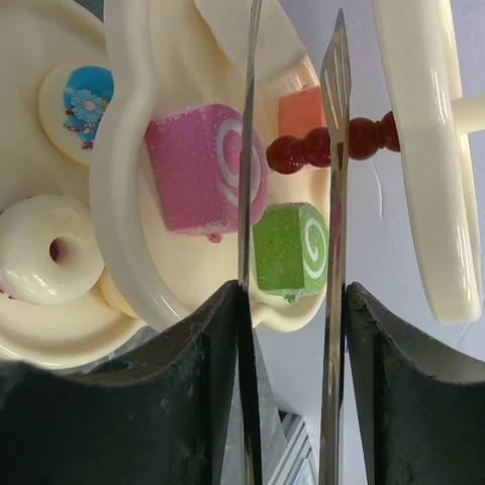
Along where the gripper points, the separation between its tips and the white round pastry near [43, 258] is 2.4in.
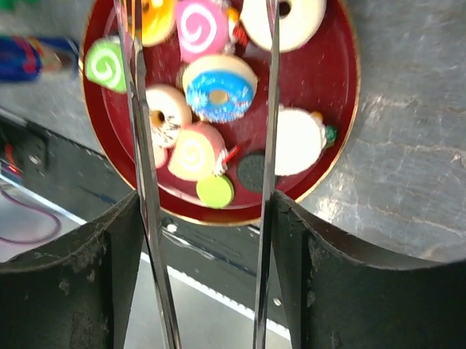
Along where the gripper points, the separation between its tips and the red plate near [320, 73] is 6.4in.
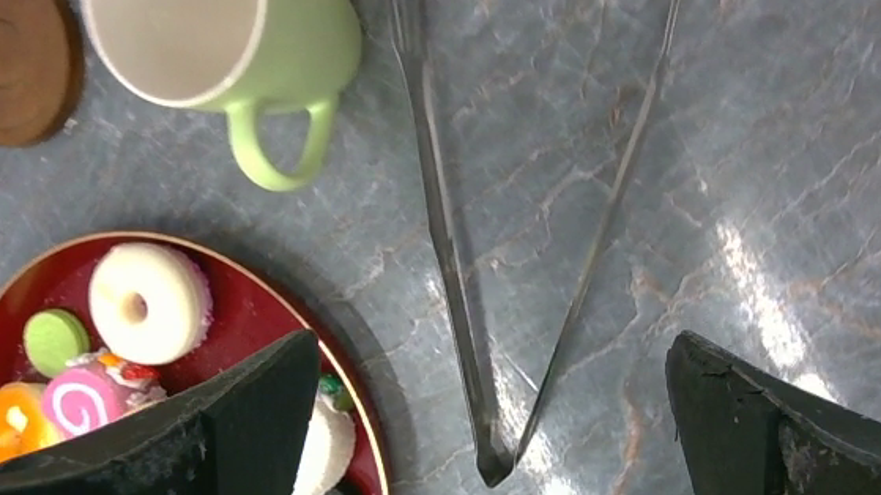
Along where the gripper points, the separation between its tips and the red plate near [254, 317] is 5.0in.
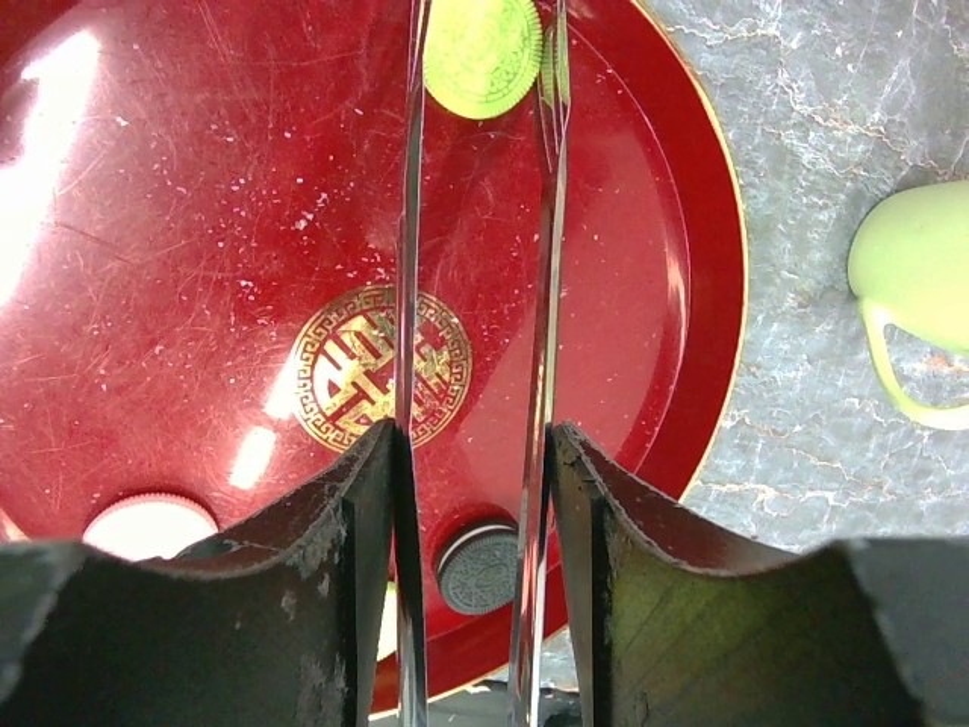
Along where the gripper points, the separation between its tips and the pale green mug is 5.0in.
